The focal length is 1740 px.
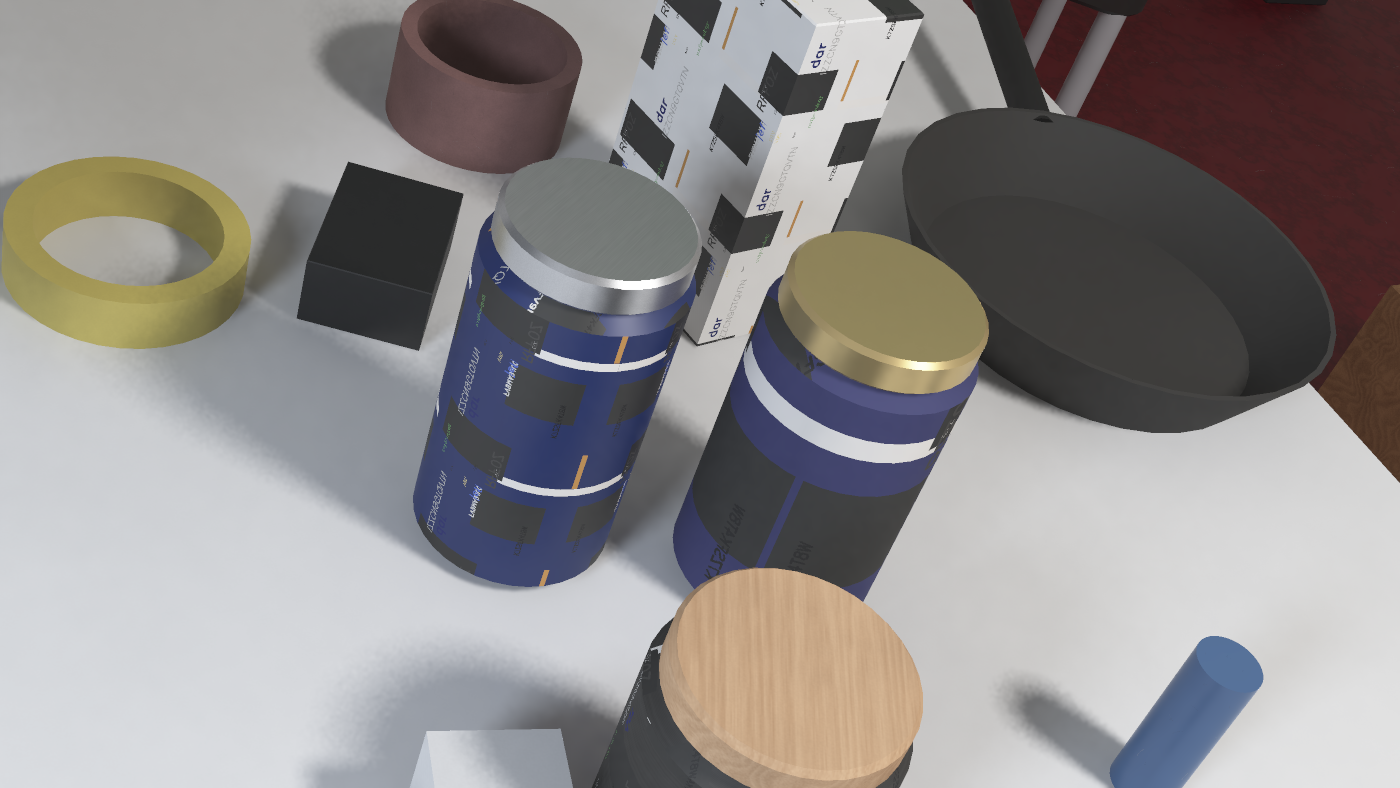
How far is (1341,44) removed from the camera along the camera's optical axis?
3.041m

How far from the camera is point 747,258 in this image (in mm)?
782

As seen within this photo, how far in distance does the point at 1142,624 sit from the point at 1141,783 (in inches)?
4.04

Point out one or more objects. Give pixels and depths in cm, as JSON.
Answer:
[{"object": "pan", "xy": [1110, 261], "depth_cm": 96.4}]

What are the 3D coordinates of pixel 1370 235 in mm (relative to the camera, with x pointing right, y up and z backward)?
(979, 231, -2535)

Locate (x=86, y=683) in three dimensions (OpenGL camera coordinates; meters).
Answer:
(-0.205, -0.097, -0.580)

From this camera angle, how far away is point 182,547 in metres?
0.634

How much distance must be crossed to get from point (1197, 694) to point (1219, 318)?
366 mm

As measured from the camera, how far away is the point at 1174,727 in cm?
64.6

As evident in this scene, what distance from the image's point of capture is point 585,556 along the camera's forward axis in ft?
2.182

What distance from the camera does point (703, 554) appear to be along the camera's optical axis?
2.209ft

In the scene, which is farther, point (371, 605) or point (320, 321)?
point (320, 321)

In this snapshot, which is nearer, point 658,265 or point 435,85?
point 658,265

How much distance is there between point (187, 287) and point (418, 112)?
189 millimetres

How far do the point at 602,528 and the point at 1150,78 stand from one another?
225.3 centimetres

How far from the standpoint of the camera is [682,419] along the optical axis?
76.7cm

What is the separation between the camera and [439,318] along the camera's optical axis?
770mm

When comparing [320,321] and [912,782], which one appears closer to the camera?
[912,782]
